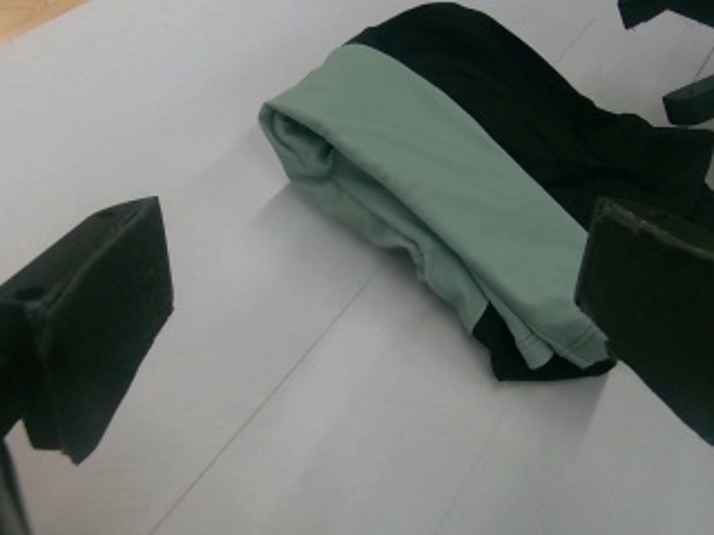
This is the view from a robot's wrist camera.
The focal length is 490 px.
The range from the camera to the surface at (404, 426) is 0.222 metres.
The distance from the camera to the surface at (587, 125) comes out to 0.278 metres.
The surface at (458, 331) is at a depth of 0.249 metres.
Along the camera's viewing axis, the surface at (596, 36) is 0.399 metres out.
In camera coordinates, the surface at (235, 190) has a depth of 0.278 metres.
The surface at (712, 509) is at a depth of 0.219 metres.
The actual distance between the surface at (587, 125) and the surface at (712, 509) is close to 0.200 metres.
